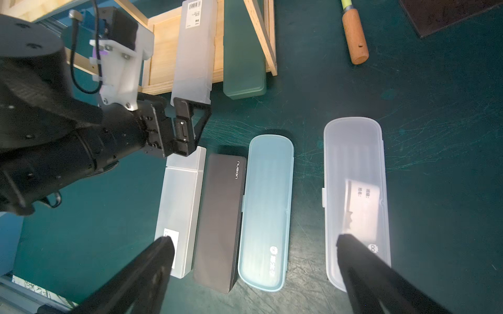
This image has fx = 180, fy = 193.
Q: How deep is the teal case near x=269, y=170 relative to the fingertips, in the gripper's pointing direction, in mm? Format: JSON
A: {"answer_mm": 177}
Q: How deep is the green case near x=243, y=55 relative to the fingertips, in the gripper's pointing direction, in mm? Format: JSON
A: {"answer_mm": 264}
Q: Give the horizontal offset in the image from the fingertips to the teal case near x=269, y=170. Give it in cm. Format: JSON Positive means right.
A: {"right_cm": 2.8}
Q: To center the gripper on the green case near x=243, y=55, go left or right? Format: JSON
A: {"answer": "left"}
